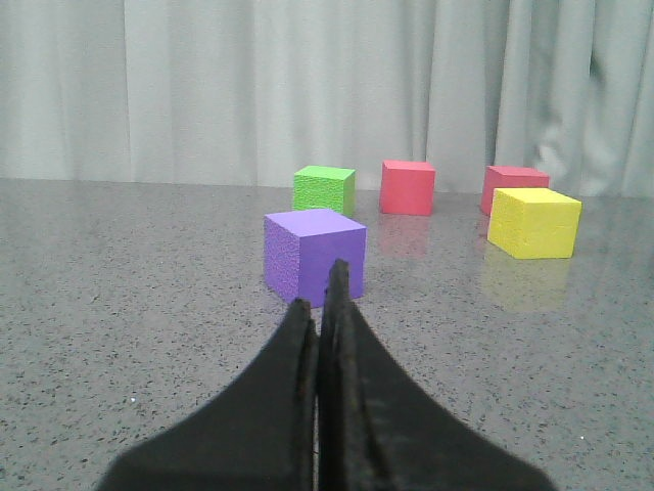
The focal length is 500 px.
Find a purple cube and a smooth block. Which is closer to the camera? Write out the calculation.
Purple cube: at (308, 239), depth ≈ 35.9 cm
Smooth block: at (407, 181), depth ≈ 63.4 cm
Compare the depths: 35.9 < 63.4
Closer to the camera: purple cube
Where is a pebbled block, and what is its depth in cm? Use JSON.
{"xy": [501, 176], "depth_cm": 62.7}
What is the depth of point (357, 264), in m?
0.390
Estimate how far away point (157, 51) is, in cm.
69.6
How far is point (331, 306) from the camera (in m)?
0.112
